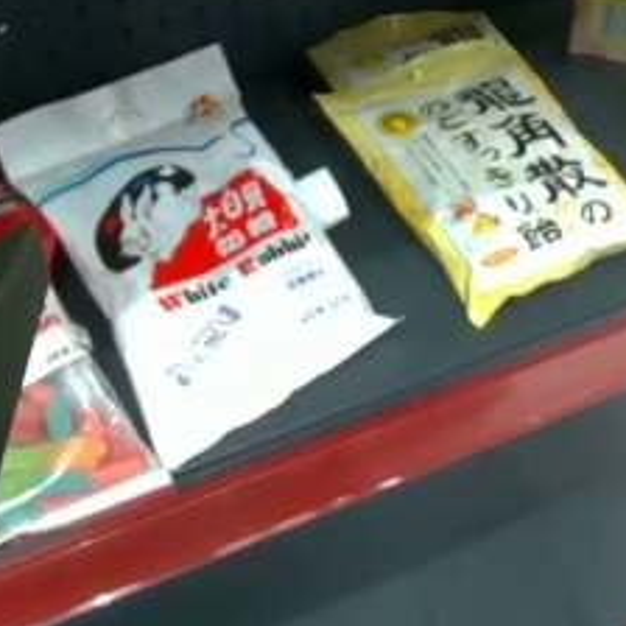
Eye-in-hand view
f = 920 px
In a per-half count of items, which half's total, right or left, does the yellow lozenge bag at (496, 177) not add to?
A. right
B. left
B.
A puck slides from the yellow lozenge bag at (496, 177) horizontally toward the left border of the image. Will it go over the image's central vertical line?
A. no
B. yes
B.
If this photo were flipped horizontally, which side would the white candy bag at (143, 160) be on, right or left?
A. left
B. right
B.
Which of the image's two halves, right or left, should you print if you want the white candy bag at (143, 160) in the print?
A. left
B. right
A.
